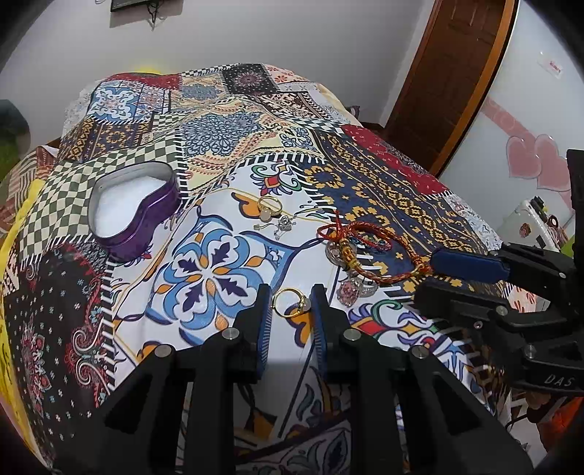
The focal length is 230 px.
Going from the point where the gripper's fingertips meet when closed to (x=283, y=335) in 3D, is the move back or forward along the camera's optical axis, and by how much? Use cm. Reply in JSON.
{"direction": "back", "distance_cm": 2.6}

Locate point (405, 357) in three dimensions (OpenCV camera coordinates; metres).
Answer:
(0.041, 0.045, 0.066)

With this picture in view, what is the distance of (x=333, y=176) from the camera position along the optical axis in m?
0.221

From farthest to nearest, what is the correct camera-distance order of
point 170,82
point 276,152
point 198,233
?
point 170,82
point 276,152
point 198,233

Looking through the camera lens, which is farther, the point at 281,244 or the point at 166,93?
the point at 166,93

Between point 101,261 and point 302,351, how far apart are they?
193 millimetres

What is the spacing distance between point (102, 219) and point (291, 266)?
0.578 feet

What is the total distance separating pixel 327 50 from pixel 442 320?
174.9 cm

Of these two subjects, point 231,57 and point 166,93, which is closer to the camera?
point 166,93

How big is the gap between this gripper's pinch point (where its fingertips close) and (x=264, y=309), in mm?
36

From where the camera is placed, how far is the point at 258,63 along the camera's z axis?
3.635ft

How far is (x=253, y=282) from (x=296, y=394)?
67 millimetres

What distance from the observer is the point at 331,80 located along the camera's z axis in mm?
1424

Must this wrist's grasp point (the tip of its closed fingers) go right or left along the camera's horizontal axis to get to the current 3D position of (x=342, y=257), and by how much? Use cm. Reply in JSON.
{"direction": "right", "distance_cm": 3.4}

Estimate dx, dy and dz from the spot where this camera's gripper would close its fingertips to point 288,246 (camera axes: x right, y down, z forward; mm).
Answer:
(-2, -28, 18)

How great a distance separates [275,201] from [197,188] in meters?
0.098

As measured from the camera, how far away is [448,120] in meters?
1.267

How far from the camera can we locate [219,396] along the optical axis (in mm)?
48

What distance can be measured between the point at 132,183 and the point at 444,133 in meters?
1.950

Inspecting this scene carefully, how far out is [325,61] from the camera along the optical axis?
1254 millimetres

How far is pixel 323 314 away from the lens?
0.310ft

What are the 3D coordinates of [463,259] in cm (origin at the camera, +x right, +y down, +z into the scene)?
(11.1, 1.6, 11.4)

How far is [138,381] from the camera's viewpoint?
46mm

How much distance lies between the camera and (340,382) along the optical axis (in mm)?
66

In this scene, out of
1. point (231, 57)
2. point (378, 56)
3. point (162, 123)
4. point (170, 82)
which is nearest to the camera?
point (162, 123)

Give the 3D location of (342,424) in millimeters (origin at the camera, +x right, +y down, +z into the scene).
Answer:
(20, 75, 64)

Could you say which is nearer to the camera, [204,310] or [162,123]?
[204,310]
